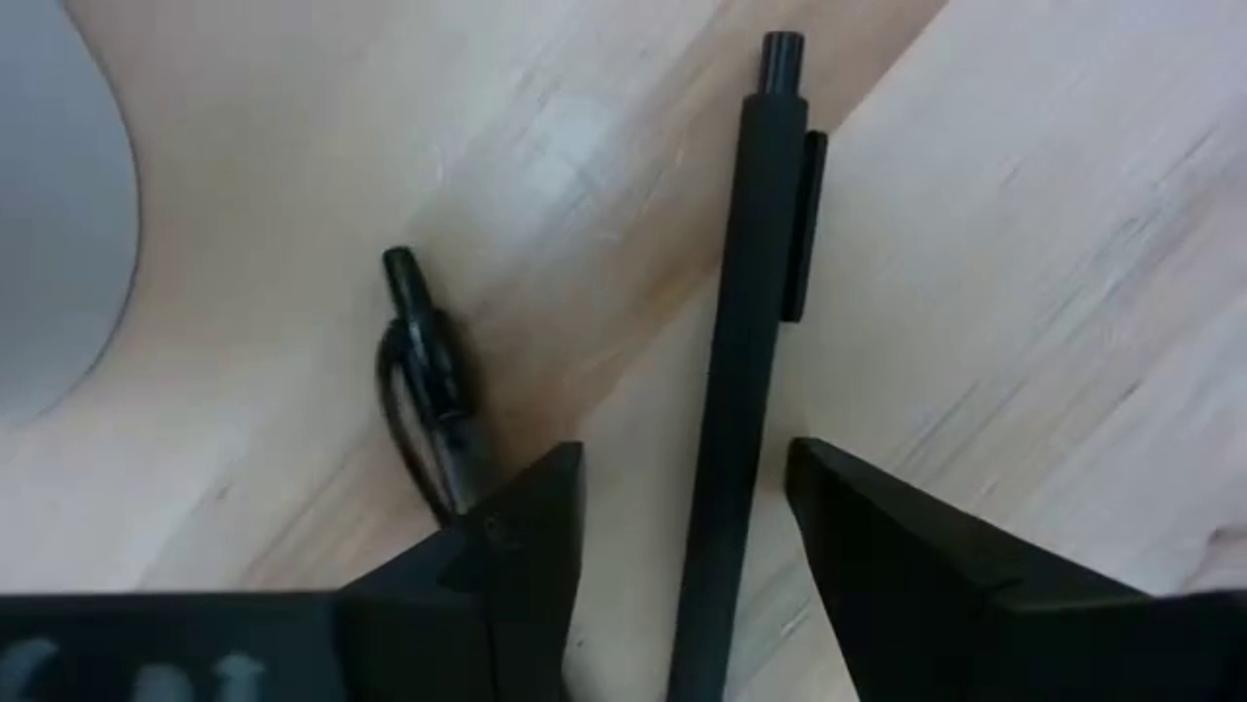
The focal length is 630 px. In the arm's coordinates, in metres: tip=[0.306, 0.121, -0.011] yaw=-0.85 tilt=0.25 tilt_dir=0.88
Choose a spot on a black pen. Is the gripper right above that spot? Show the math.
Black pen: at (741, 351)
Spot straight below the gripper: (687, 466)
Error right in the picture ≈ 0.008 m
Error up in the picture ≈ 0.021 m
Picture right, in the arm's axes = (cos(yaw), sin(yaw)) = (cos(-0.85), sin(-0.85)) = (0.660, -0.751)
Picture up, in the arm's axes = (-sin(yaw), cos(yaw)) = (0.751, 0.660)
Move = error right × picture right + error up × picture up = 0.008 × (0.660, -0.751) + 0.021 × (0.751, 0.660) = (0.021, 0.008) m
Goal = tip + move = (0.306, 0.121) + (0.021, 0.008) = (0.327, 0.129) m
Distance to move = √(0.021² + 0.008²) = 0.022 m
Lined up (within 0.02 m)? 0.022 ≥ 0.02, so no
